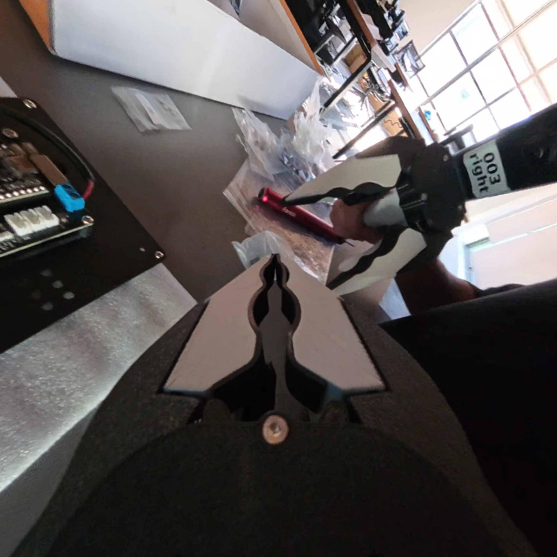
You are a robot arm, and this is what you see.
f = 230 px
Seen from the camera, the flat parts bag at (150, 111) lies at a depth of 22.4cm.
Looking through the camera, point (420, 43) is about 440.7cm away.
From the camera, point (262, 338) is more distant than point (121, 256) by 6.8cm.
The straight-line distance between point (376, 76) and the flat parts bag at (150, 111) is 446.7cm.
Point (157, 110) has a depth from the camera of 23.4cm.
